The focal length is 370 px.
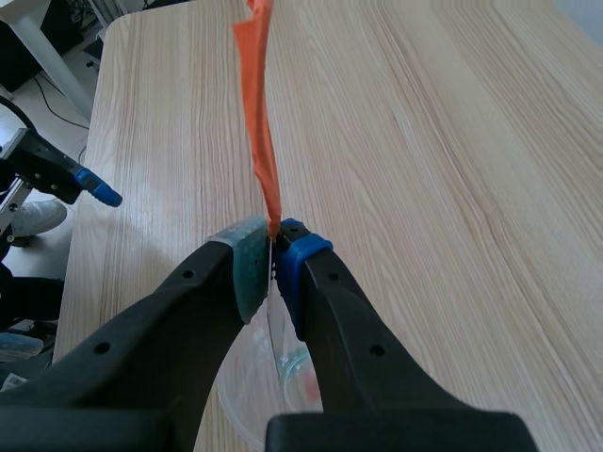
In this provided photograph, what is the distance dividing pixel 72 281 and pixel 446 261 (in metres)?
0.335

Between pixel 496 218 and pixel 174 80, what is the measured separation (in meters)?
0.403

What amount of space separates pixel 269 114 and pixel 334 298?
36.9 cm

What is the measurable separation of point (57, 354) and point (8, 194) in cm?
13.4

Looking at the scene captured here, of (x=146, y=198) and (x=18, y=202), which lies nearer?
(x=18, y=202)

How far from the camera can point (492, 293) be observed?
11.70 inches

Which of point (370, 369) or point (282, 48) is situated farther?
point (282, 48)

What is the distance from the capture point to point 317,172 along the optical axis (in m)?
0.372

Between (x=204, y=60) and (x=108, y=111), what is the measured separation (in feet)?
0.447

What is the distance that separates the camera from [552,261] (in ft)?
1.005

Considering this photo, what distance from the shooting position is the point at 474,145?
1.229ft

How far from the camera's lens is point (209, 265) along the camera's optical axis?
92 millimetres

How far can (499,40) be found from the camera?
1.484 ft

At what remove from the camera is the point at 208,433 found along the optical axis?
263mm

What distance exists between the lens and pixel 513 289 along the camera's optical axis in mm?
297

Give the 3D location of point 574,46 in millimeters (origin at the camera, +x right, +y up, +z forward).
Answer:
(320, 213, 436)

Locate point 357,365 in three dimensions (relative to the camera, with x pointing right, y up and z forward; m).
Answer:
(0.009, -0.024, 0.062)

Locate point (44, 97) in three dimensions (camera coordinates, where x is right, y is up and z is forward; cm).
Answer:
(-123.6, 59.6, 171.0)

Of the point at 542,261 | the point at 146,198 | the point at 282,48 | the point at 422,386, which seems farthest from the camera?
the point at 282,48

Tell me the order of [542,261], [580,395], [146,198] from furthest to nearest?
[146,198] → [542,261] → [580,395]

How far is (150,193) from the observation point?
0.376m
